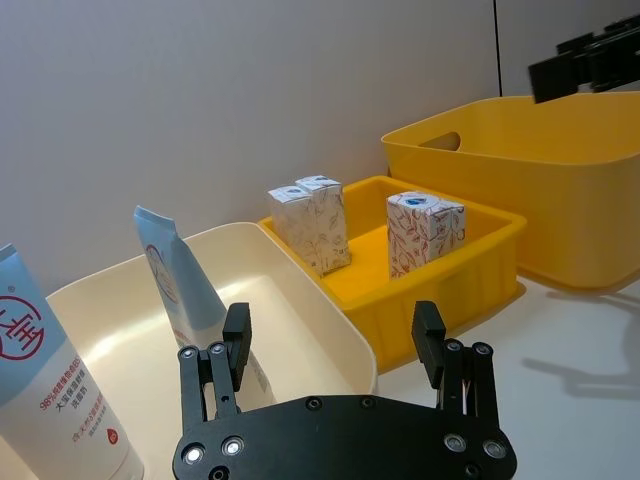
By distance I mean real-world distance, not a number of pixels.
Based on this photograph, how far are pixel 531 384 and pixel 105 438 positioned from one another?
0.28m

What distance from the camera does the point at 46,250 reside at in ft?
1.35

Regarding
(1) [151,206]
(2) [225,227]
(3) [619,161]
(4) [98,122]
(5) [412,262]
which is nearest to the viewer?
(3) [619,161]

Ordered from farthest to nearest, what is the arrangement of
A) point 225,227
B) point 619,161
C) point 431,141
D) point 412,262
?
point 431,141
point 225,227
point 412,262
point 619,161

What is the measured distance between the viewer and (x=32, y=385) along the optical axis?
213mm

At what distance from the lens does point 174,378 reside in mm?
362

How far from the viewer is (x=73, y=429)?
22.8 centimetres

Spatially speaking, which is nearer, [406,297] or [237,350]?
[237,350]

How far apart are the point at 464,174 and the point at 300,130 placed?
0.20 m

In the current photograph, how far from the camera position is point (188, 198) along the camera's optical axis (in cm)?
45.2

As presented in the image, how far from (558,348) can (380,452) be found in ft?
0.79

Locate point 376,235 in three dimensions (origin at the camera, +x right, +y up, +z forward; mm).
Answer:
(75, 8, 516)

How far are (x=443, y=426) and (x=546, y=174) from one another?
0.813 feet

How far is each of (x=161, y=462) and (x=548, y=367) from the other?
284 millimetres

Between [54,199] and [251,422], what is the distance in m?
0.39

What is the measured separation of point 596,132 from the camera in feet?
1.44

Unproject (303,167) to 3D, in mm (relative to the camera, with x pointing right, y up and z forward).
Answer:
(-19, 93, 493)

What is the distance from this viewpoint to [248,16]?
42.0 cm

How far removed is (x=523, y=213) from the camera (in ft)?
1.09

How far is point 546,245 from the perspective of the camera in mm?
327

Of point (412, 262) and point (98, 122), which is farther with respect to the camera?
point (98, 122)

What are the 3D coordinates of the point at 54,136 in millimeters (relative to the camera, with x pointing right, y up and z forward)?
(-262, 104, 385)

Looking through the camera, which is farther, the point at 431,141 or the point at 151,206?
the point at 431,141
